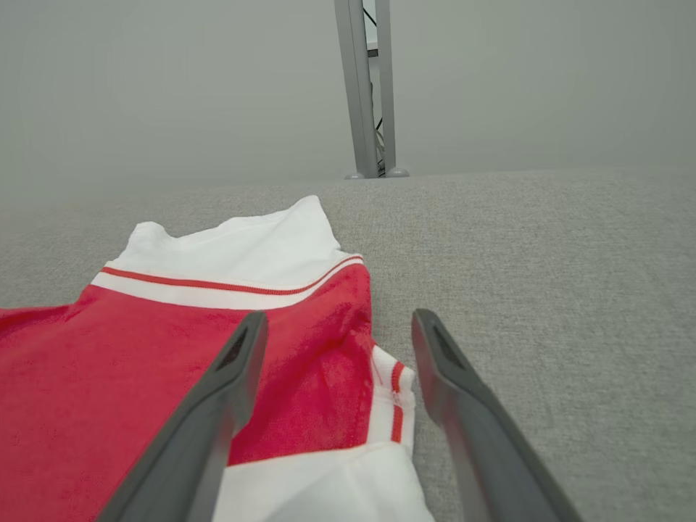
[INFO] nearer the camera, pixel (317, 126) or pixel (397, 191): pixel (397, 191)
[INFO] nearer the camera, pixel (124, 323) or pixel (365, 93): pixel (124, 323)
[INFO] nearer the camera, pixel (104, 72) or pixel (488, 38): pixel (488, 38)
